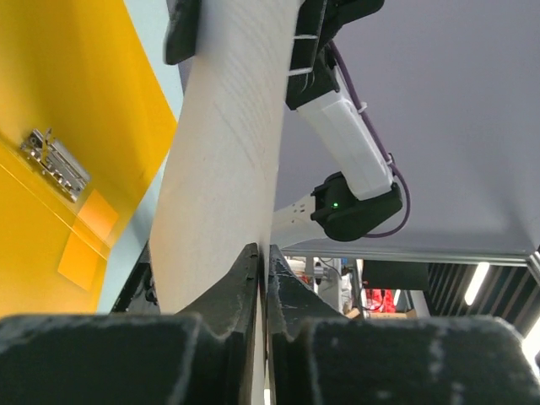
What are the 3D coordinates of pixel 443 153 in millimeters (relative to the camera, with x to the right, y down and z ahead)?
(413, -118, 869)

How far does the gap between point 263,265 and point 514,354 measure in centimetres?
8.7

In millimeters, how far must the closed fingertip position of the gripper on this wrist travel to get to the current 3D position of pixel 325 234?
422

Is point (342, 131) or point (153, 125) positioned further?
point (153, 125)

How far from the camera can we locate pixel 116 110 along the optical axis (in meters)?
0.48

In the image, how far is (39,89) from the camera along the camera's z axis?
1.182ft

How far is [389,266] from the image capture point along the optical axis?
1237 mm

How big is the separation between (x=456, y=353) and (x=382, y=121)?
0.86 meters

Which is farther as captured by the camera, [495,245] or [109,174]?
[495,245]

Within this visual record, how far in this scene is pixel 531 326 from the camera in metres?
2.81

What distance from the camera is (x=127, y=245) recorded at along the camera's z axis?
22.22 inches

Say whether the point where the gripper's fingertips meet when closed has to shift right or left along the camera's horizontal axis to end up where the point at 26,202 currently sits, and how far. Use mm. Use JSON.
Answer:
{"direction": "left", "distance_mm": 236}

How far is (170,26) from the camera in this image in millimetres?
212

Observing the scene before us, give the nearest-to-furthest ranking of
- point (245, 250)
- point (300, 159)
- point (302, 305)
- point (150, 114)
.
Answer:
point (302, 305)
point (245, 250)
point (150, 114)
point (300, 159)

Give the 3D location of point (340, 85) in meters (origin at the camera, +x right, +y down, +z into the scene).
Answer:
(0.077, -0.128, 0.397)

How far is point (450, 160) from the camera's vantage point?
2.883 ft

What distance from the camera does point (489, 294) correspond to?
10.734ft

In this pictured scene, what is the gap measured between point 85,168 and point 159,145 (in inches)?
6.19

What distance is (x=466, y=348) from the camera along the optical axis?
3.2 cm

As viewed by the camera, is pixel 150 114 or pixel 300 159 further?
pixel 300 159

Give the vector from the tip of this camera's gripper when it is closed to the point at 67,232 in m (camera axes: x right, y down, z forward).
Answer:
(-0.230, 0.015, 0.265)

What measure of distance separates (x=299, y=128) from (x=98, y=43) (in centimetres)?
53.0

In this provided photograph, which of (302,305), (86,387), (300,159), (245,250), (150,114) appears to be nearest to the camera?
(86,387)

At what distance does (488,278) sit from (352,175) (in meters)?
3.45

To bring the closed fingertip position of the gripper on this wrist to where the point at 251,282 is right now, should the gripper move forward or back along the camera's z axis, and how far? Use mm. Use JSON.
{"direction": "back", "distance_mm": 51}

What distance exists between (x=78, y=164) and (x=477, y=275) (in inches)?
147.82

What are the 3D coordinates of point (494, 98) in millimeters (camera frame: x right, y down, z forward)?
(483, -224, 781)
